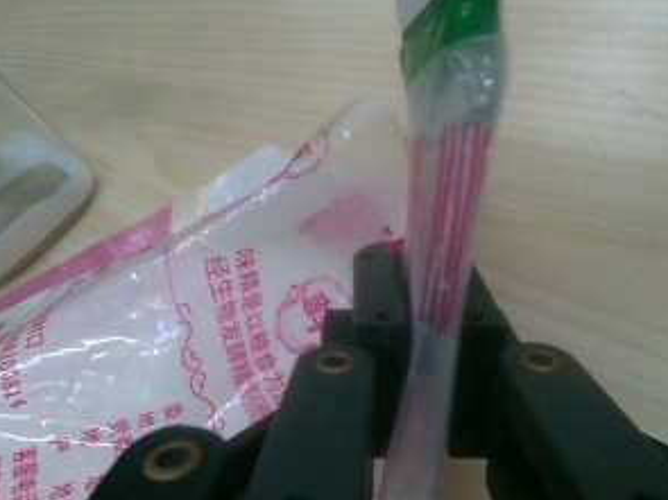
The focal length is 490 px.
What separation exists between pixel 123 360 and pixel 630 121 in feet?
0.550

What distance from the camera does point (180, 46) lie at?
290mm

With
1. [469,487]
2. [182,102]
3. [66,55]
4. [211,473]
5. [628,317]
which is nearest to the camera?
[211,473]

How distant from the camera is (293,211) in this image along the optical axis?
0.143m

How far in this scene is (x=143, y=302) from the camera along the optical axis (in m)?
0.125

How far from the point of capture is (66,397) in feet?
0.348

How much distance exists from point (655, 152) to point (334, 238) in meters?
0.106

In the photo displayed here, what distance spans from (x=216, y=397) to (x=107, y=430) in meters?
0.022

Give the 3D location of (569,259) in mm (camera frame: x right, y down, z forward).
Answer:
(68, 3, 137)

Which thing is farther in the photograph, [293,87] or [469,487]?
[293,87]

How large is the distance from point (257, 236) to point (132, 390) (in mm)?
50

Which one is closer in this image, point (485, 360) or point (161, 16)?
point (485, 360)

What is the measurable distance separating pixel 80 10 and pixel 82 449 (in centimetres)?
37.7

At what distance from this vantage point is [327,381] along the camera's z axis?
0.214ft

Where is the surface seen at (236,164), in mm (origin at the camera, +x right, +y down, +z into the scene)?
(-39, -35, 204)

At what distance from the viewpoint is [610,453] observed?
0.050 m

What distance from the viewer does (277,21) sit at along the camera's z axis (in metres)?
0.273

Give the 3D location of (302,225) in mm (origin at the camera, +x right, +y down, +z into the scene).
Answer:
(-9, -7, 139)

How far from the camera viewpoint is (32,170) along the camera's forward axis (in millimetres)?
199

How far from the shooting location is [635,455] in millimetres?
49

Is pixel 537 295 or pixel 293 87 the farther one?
pixel 293 87

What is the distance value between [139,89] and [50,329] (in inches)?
7.54

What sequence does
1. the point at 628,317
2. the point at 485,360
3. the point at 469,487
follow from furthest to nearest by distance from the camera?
the point at 628,317, the point at 469,487, the point at 485,360
